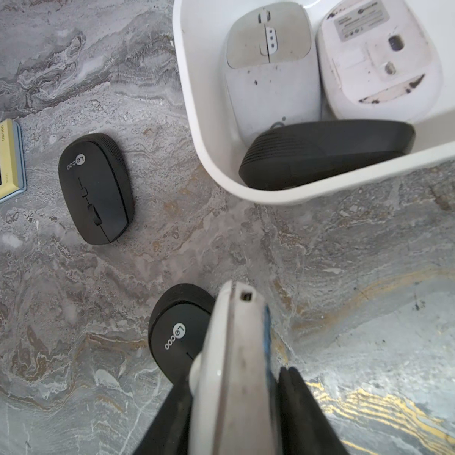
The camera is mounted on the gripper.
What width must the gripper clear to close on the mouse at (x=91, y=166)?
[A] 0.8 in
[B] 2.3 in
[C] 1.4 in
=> [B] 2.3 in
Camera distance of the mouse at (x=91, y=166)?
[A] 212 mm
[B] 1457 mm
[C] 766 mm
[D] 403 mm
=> [A] 212 mm
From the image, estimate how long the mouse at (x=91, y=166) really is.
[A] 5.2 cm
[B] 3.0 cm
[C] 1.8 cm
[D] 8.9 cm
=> [D] 8.9 cm
